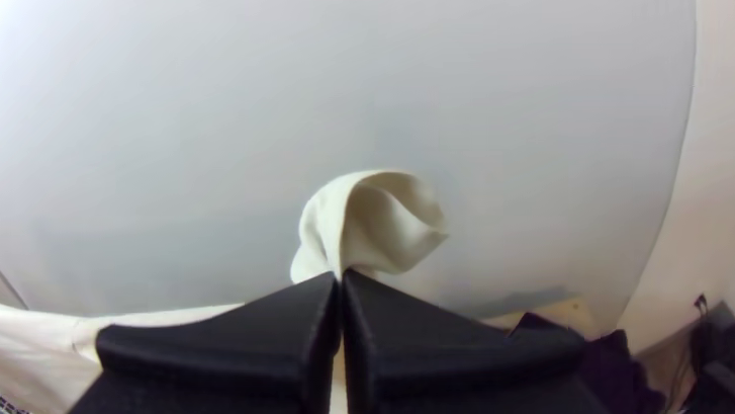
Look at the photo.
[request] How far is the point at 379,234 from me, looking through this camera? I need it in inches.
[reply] The point at 379,234 has a depth from the camera of 5.1 in.
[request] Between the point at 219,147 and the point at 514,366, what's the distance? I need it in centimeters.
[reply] The vector from the point at 219,147 to the point at 514,366 has a length of 46.2 cm.
